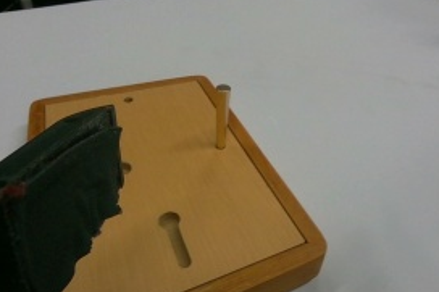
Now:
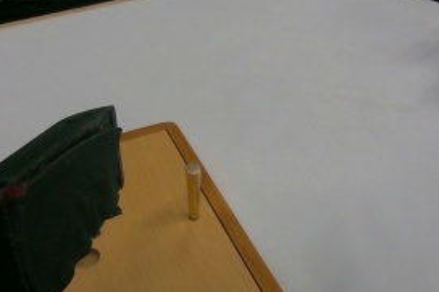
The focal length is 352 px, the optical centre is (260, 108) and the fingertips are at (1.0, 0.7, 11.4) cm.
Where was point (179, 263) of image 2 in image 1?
[205, 180]
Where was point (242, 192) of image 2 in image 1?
[267, 140]
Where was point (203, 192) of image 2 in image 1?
[229, 129]
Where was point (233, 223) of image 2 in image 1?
[257, 153]
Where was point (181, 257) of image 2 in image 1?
[207, 176]
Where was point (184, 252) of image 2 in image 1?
[210, 173]
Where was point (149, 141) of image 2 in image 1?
[181, 88]
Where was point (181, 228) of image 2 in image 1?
[208, 154]
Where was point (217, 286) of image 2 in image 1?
[240, 201]
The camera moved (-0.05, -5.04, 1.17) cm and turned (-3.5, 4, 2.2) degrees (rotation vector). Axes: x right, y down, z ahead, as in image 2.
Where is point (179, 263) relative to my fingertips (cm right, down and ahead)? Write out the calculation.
Match in image 1: (205, 180)
Lens distortion: small
Without the rotation = (205, 180) rotated by (3.5, -4, -2.2) degrees = (183, 161)
Shift in y = 161 - 263 = -102 px
Pixels from centre = 161 - 108 = 53 px
Depth = (focal length * move down - pixels from centre * move ahead) / shift = (352 * (-5.04) - 53 * 1.17) / (-102) = (-1774.08 - 62.01) / (-102) = -1836.09 / (-102) = 18.0 cm
Right of the camera = (x - centre x) * depth / focal length = (179 - 260) * 18.0 / 352 = -4.1 cm
Down from the camera = (y - centre y) * depth / focal length = (263 - 108) * 18.0 / 352 = 7.9 cm
From the fingertips = (right, down, depth) - fingertips = (-4.1, 7.9, 18.0) - (1.0, 0.7, 11.4) = (-5.1, 7.2, 6.6) cm
Between the fingers? no
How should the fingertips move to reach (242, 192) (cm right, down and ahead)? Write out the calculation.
Match in image 1: (267, 140)
Lens distortion: small
Without the rotation = (267, 140) rotated by (3.5, -4, -2.2) degrees = (243, 119)
Shift in y = 119 - 192 = -73 px
Pixels from centre = 119 - 108 = 11 px
Depth = (focal length * move down - pixels from centre * move ahead) / shift = (352 * (-5.04) - 11 * 1.17) / (-73) = (-1774.08 - 12.87) / (-73) = -1786.95 / (-73) = 24.5 cm
Right of the camera = (x - centre x) * depth / focal length = (242 - 260) * 24.5 / 352 = -1.3 cm
Down from the camera = (y - centre y) * depth / focal length = (192 - 108) * 24.5 / 352 = 5.8 cm
From the fingertips = (right, down, depth) - fingertips = (-1.3, 5.8, 24.5) - (1.0, 0.7, 11.4) = (-2.3, 5.1, 13.1) cm
Between the fingers? no
